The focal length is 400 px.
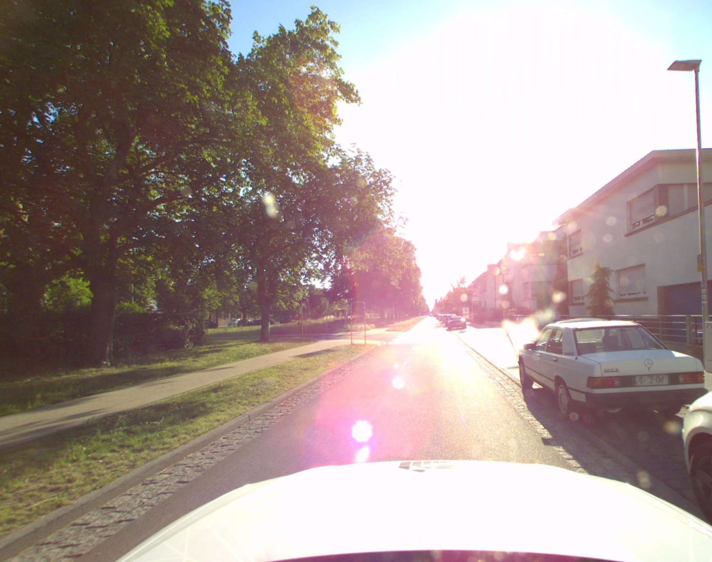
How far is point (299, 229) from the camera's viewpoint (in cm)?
1826

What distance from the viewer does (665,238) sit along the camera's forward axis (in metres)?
14.0

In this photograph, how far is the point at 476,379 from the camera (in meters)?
8.75

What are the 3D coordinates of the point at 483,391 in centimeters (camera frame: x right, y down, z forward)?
(248, 213, 728)

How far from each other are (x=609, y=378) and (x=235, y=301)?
72378mm

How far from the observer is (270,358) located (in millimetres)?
14229

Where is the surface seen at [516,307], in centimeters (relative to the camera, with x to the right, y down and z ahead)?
(1571, 250, 3656)

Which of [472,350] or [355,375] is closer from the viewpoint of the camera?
[355,375]

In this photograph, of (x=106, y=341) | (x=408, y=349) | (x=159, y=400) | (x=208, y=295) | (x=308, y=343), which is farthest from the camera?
(x=208, y=295)

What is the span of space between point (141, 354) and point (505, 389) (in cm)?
1293

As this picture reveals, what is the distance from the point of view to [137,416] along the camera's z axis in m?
6.49

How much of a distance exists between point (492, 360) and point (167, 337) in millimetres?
12818

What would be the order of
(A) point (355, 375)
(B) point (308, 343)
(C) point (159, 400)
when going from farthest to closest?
(B) point (308, 343)
(A) point (355, 375)
(C) point (159, 400)

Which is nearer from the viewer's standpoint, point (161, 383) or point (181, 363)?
point (161, 383)

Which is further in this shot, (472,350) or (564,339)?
(472,350)

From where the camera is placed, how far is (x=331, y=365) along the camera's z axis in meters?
12.4

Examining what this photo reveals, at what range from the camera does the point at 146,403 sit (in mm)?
7345

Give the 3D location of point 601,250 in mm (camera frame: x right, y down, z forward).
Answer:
(13425, -1700, 19820)

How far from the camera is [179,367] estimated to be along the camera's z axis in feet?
38.8

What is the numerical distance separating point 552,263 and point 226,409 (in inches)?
1395

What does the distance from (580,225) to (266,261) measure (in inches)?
729

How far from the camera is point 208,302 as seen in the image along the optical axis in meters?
57.8

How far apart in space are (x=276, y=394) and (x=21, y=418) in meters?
3.58
